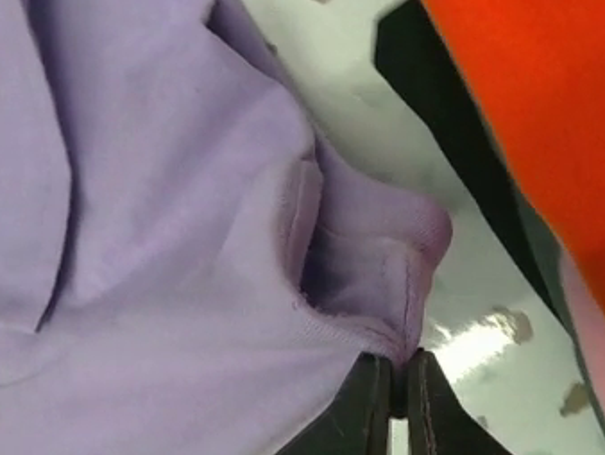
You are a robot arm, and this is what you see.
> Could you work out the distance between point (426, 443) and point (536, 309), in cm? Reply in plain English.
15.4 cm
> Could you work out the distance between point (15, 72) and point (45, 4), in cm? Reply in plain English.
2.7 cm
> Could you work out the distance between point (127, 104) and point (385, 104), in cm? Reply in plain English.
9.0 cm
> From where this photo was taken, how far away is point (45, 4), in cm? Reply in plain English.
I'd say 26.7 cm.
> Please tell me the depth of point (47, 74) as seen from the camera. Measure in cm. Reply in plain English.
The camera is 27.0 cm from point (47, 74).
